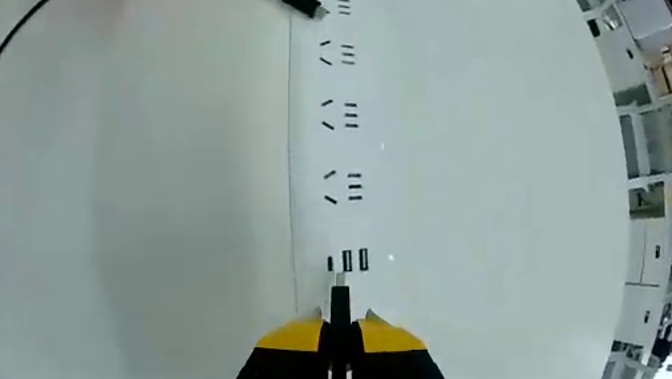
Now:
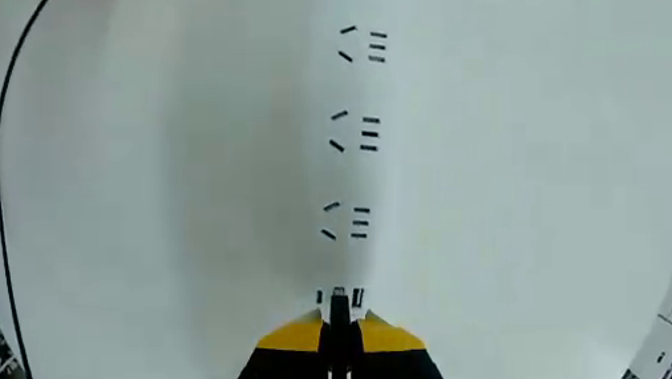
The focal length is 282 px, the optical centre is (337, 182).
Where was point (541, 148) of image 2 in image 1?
[477, 121]
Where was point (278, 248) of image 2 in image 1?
[285, 222]
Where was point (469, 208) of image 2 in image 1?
[434, 170]
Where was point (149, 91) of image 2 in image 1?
[155, 91]
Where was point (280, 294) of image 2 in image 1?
[291, 272]
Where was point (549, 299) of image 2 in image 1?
[522, 250]
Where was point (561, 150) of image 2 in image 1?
[493, 122]
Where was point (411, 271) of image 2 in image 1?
[402, 230]
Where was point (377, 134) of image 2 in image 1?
[355, 118]
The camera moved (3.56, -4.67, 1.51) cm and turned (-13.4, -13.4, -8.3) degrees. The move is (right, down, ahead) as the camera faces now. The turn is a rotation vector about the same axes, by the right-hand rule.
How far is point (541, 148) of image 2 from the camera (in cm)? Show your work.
In image 1: (477, 121)
Lens distortion: too large to triangulate
Depth by eye ≈ 13.1 cm
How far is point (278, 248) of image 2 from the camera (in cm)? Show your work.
In image 1: (285, 222)
Lens distortion: small
Corrected for the turn = (285, 222) rotated by (13.4, 13.4, 8.3) degrees = (351, 153)
Shift in y = 153 - 248 = -95 px
Pixels from centre = 153 - 182 = -29 px
Depth = (focal length × move down - pixels from centre × move ahead) / shift = (282 × (-4.67) - (-29) × 1.51) / (-95) = (-1316.94 - (-43.79)) / (-95) = -1273.15 / (-95) = 13.4 cm
